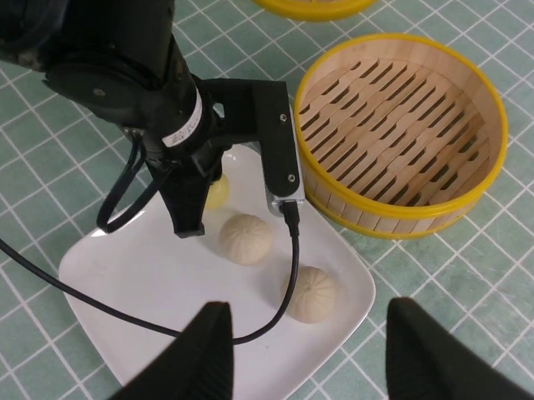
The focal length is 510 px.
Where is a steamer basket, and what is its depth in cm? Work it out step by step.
Location: (402, 117)
Endpoints: (392, 34), (414, 237)
Size in the image = sqrt((414 - 392)^2 + (237 - 34)^2) = 204 px
True size: about 23.5 cm
Distance = focal length * true size / size in the image = 510 * 23.5 / 204 = 58.8 cm
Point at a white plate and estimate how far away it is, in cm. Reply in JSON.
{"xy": [154, 273], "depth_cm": 51.3}
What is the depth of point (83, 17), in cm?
23.7
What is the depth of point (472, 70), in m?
0.571
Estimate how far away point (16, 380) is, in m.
0.467
